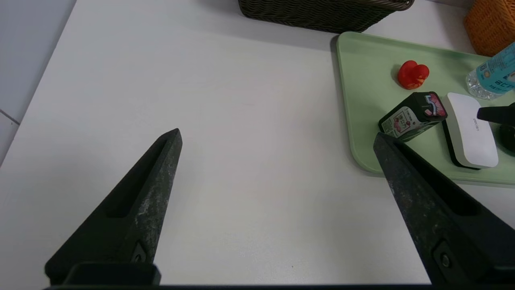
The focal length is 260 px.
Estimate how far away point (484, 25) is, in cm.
51.3
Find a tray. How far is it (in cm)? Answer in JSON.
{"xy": [362, 100], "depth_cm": 41.8}
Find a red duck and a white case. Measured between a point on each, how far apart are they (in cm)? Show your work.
Red duck: at (413, 74), depth ~ 42.5 cm
White case: at (470, 130), depth ~ 39.3 cm
Gap across the image ~ 11.7 cm
Depth gap = 42.5 - 39.3 = 3.2 cm
Total distance = sqrt(gap across the image**2 + depth gap**2) = sqrt(11.7**2 + 3.2**2) = 12.1 cm
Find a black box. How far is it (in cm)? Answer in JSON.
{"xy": [413, 115], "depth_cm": 33.6}
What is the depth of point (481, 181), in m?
0.39
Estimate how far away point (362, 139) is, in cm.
38.7
